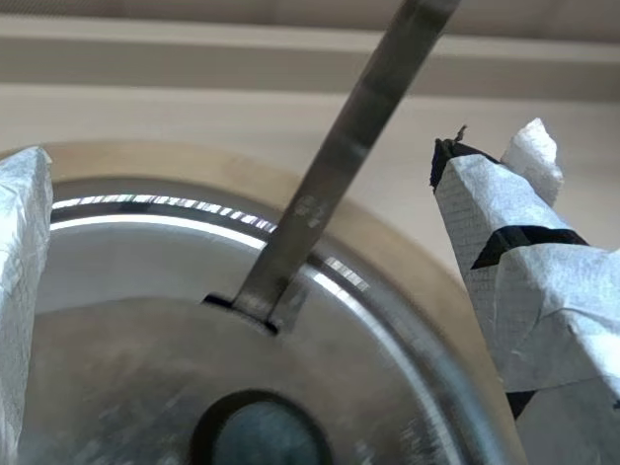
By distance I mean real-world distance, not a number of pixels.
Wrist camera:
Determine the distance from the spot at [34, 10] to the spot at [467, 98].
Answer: 23.0 centimetres
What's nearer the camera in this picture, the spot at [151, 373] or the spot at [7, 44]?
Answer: The spot at [151, 373]
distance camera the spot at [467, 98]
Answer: 35.8 centimetres
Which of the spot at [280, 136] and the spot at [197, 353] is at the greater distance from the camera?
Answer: The spot at [280, 136]
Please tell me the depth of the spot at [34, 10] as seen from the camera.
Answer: 27.6 centimetres
